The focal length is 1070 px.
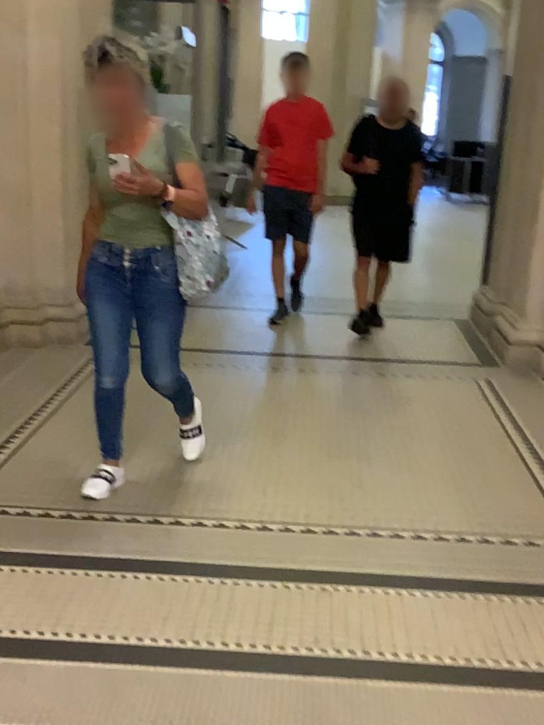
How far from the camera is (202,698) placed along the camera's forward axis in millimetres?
2655

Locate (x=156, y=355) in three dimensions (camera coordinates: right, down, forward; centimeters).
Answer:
(-45, -3, 417)

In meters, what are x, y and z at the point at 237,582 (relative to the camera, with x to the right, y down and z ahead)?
(-0.11, 0.70, 3.38)

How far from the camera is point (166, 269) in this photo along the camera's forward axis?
4.11m

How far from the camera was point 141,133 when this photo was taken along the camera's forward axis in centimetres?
408

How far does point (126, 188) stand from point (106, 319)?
53 centimetres

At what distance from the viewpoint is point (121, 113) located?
13.5 ft

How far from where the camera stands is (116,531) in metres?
3.75

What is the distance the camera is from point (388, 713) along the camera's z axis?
2.62m

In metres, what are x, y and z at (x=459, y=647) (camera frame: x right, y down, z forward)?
(0.53, 0.81, 3.00)

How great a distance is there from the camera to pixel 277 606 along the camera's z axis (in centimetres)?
321

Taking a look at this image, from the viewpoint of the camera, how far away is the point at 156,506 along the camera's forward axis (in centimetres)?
400

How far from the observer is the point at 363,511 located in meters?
4.06
